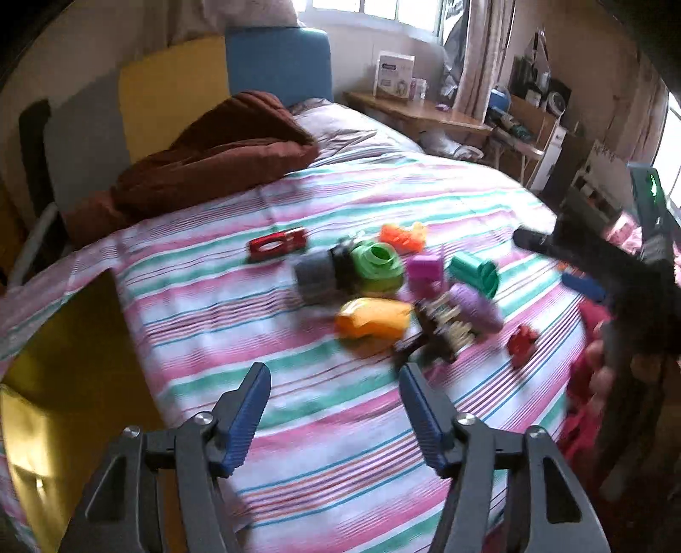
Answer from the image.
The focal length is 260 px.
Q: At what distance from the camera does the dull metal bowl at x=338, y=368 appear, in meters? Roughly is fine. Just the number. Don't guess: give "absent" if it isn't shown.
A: absent
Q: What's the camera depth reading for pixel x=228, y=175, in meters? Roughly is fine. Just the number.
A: 0.35
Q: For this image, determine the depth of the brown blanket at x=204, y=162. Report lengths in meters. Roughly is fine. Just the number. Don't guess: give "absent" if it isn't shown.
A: 0.33
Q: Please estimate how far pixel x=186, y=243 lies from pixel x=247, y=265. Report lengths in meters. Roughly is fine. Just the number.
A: 0.10
